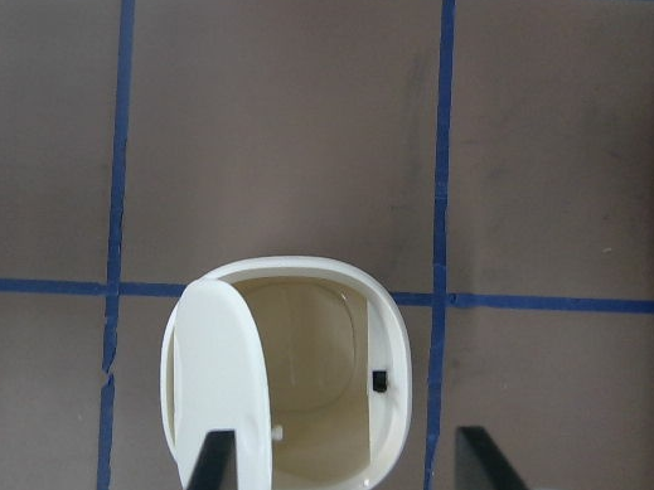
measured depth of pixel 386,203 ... 17.1 inches
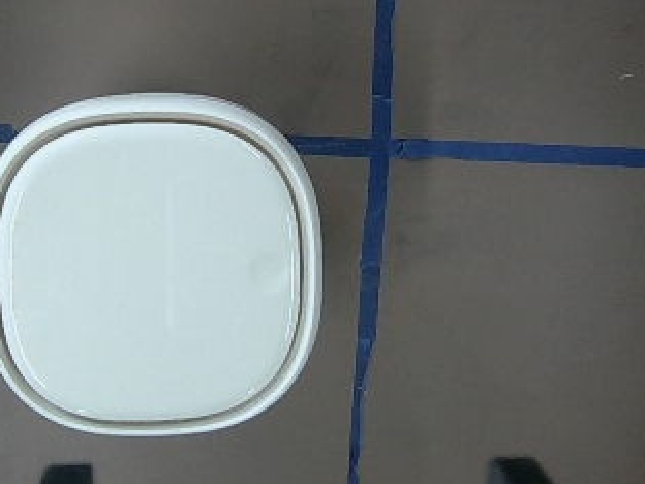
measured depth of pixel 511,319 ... 20.4 inches
